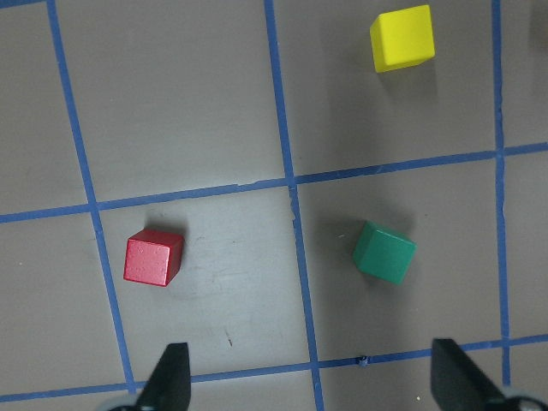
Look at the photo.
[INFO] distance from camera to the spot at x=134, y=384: 518 mm
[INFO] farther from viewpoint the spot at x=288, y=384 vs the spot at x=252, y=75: the spot at x=288, y=384
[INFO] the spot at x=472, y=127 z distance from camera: 450 mm
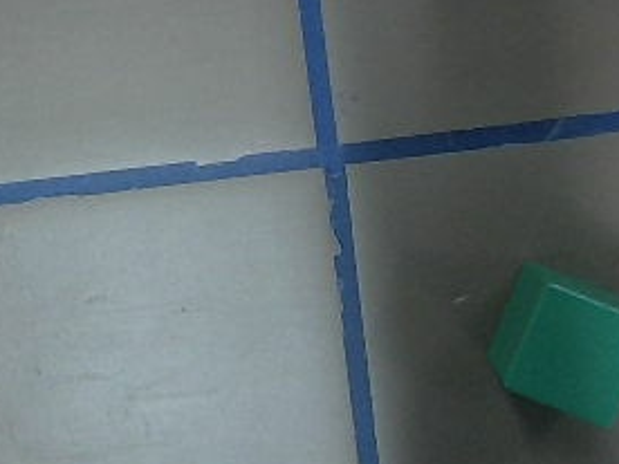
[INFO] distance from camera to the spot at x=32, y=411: 503 mm
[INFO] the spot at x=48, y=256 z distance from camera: 490 mm
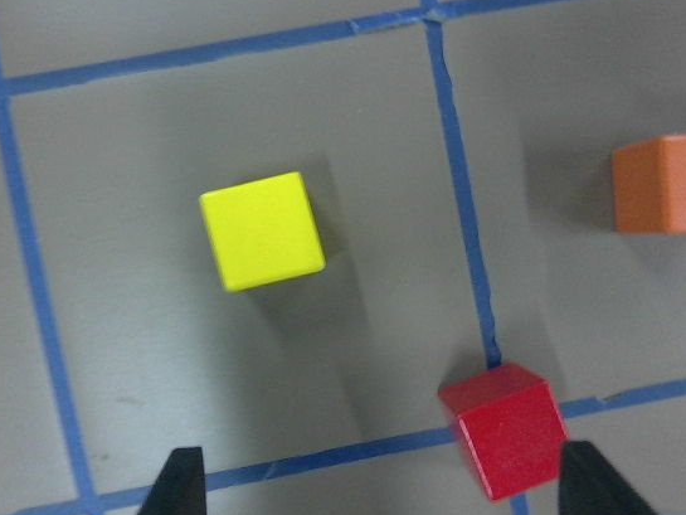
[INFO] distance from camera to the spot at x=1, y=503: 326 mm
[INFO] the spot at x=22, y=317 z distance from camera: 322 mm
